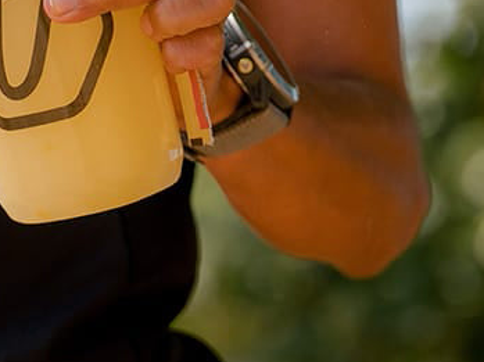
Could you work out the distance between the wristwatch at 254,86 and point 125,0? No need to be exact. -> Roughly 6 inches in a straight line.
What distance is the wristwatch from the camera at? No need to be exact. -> Estimated at 45 inches.
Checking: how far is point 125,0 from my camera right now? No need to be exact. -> 39 inches, roughly.
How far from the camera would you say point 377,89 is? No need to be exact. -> 50 inches or so.
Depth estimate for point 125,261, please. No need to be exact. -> Roughly 47 inches from the viewpoint.
